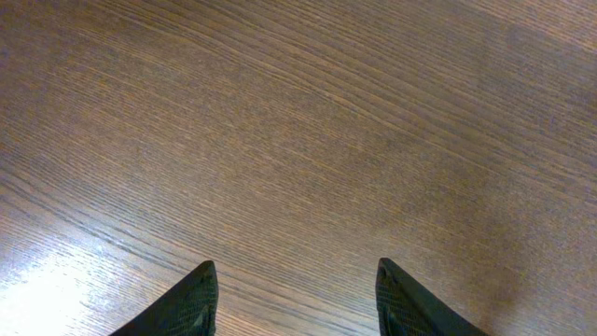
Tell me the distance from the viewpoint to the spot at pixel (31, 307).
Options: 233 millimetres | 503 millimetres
233 millimetres
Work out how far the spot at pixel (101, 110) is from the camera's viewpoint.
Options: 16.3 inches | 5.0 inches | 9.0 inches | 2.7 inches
9.0 inches
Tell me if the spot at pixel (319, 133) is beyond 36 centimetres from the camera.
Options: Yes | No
No
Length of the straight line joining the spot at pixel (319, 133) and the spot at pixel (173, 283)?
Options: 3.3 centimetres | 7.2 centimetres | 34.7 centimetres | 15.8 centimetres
15.8 centimetres
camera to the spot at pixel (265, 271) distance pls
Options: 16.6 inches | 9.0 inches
9.0 inches
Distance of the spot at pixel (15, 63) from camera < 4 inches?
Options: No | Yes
No
